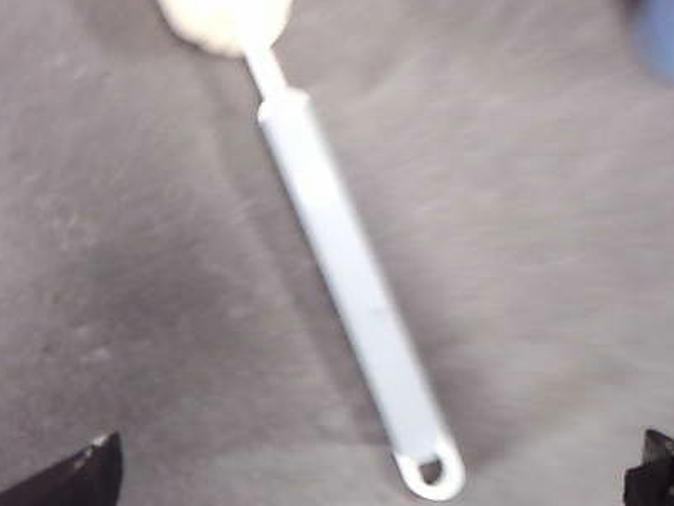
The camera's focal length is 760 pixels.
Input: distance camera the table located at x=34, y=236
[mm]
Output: 300 millimeters
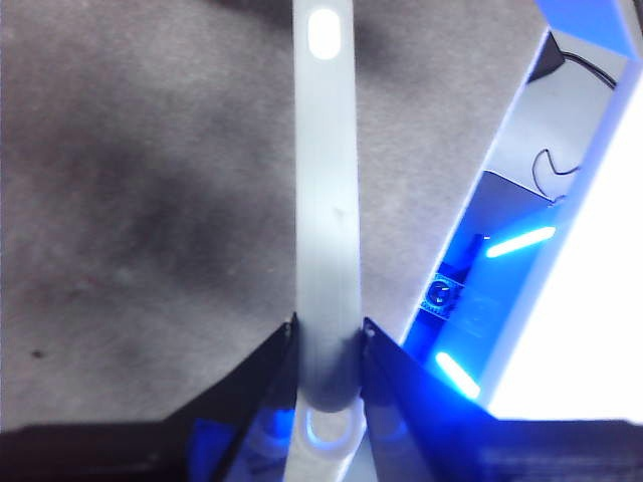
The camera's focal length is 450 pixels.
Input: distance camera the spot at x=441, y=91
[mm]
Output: 232 millimeters
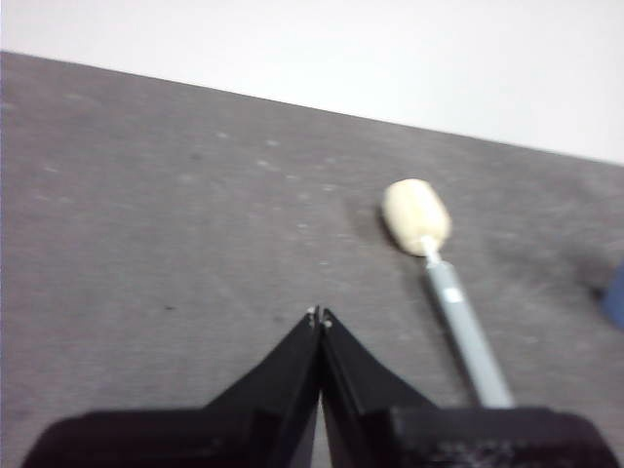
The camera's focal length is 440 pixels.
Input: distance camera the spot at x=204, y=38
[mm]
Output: 671 millimeters
